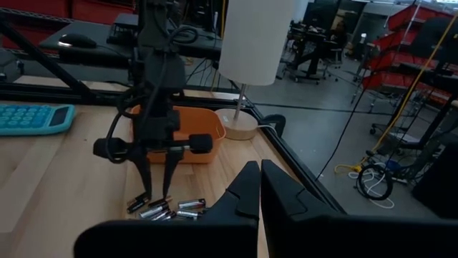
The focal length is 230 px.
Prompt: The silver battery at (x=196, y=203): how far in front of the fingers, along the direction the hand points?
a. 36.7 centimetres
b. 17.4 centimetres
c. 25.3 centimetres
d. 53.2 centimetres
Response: c. 25.3 centimetres

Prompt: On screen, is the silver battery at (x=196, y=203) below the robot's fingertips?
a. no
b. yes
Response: b. yes

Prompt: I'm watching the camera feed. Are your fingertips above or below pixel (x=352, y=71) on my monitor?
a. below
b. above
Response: a. below

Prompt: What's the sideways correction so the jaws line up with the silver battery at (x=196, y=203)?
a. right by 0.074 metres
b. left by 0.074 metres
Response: b. left by 0.074 metres

